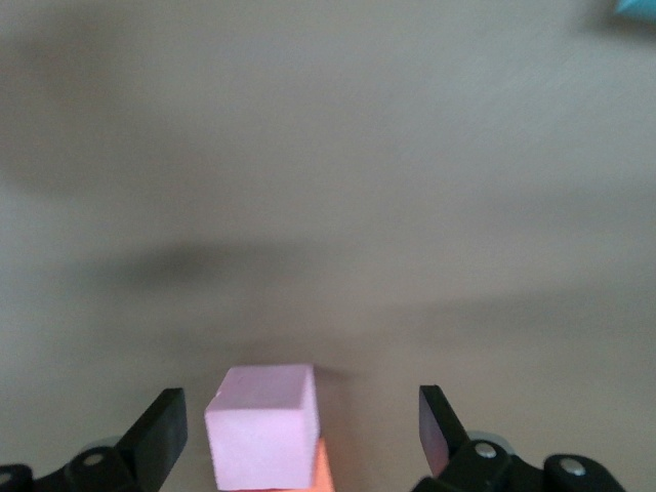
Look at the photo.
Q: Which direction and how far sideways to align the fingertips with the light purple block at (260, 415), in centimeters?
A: Left 3.0 cm.
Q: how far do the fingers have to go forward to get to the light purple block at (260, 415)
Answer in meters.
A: Approx. 0.067 m.
